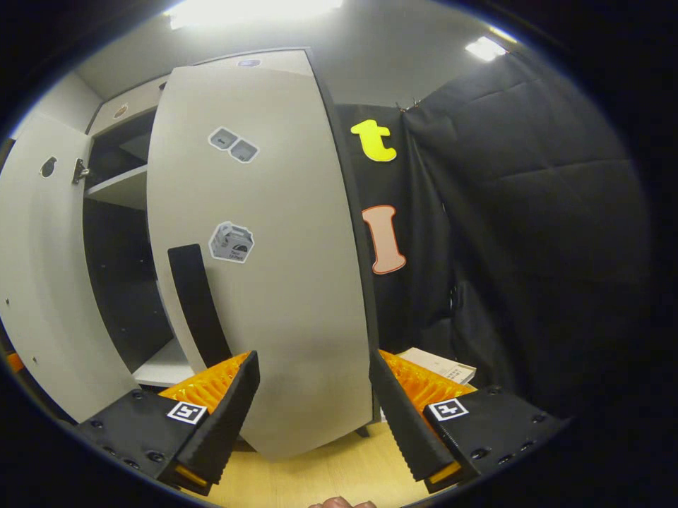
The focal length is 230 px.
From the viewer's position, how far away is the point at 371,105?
93.3 cm

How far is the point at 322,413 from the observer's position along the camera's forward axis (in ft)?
0.97

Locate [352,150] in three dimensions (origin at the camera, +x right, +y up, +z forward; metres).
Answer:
(0.070, 0.501, 0.870)

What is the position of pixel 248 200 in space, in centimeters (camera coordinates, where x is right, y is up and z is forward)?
(-10.4, 7.2, 24.3)

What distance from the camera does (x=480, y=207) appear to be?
0.72 metres

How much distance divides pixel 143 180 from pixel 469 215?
1.03m

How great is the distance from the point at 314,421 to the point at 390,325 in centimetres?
66.2

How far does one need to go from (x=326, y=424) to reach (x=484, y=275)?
2.679 ft

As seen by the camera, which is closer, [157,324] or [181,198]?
[181,198]

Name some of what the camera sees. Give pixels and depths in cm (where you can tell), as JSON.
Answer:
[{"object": "book", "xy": [438, 363], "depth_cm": 55.0}, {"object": "black handle", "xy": [198, 303]}]

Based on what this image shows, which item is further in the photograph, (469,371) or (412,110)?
(412,110)

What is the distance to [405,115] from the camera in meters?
0.95

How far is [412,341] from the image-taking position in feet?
3.13

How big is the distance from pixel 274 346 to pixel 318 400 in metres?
0.15

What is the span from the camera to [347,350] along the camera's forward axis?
0.31 metres

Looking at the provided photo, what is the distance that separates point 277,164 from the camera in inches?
10.04

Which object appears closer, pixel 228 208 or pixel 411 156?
pixel 228 208

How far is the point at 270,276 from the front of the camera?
0.26 metres
